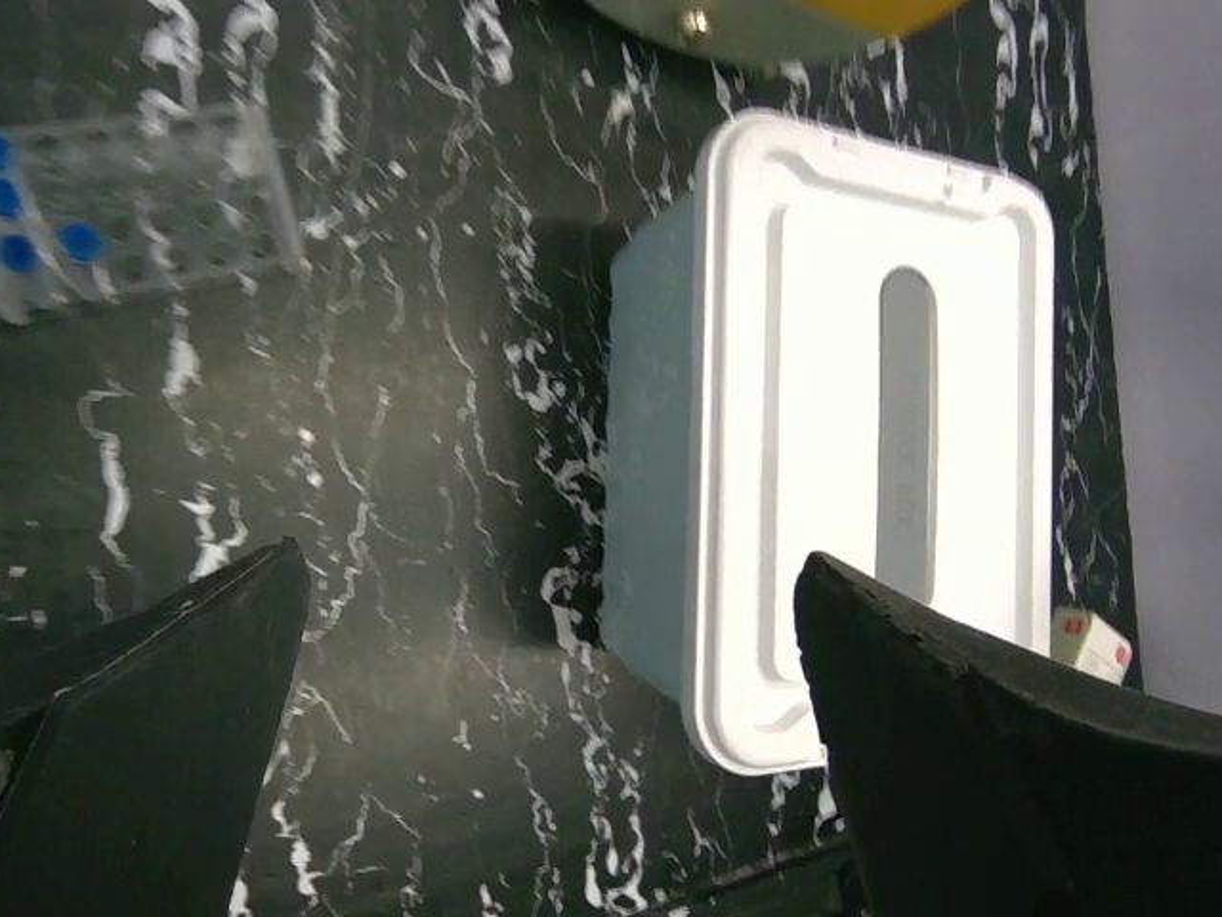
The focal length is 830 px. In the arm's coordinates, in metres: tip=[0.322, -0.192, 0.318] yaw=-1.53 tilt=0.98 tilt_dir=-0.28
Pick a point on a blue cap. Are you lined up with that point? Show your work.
Blue cap: pixel (81, 237)
Spot straight below the gripper: (307, 517)
Offset right in the picture ≈ -0.097 m
Offset up in the picture ≈ 0.110 m
Picture right, in the arm's axes = (cos(yaw), sin(yaw)) = (cos(-1.53), sin(-1.53)) = (0.041, -0.999)
Picture up, in the arm's axes = (-sin(yaw), cos(yaw)) = (0.999, 0.041)
Move = offset right × picture right + offset up × picture up = -0.097 × (0.041, -0.999) + 0.110 × (0.999, 0.041) = (0.106, 0.101) m
New position = tip + move = (0.322, -0.192) + (0.106, 0.101) = (0.428, -0.091) m
Length of the move = √(0.106² + 0.101²) = 0.146 m
Lined up (within 0.02 m)? 0.146 ≥ 0.02, so no
